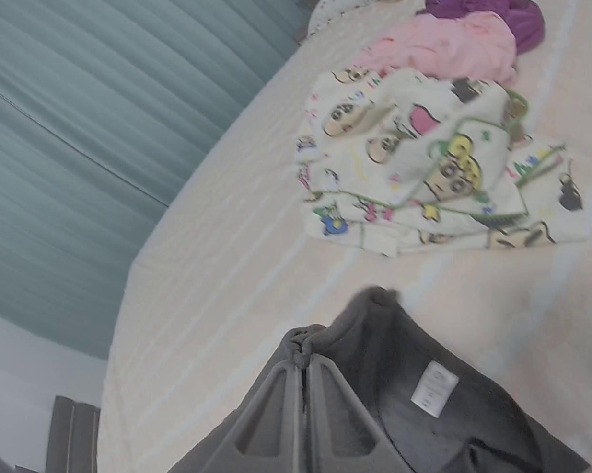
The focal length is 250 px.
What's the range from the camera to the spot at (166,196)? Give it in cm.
Depth: 146.5 centimetres.
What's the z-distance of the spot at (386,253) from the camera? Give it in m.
About 0.208 metres from the camera.
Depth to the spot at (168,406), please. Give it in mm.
Its depth is about 325 millimetres.
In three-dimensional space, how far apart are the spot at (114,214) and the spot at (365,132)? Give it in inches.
66.9 inches
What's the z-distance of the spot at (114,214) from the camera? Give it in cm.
138.7 centimetres, roughly.
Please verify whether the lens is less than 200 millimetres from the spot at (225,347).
No.
